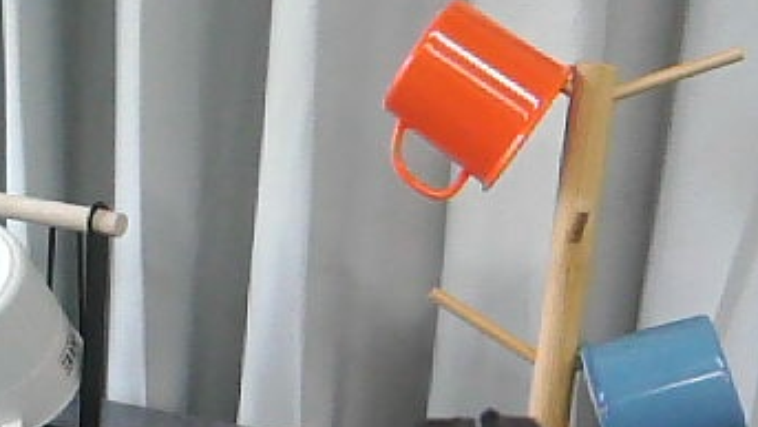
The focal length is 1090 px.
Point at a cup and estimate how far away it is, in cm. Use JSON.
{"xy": [474, 87], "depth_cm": 50.8}
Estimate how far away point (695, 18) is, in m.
0.660
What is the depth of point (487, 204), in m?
0.709
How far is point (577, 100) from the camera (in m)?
0.520
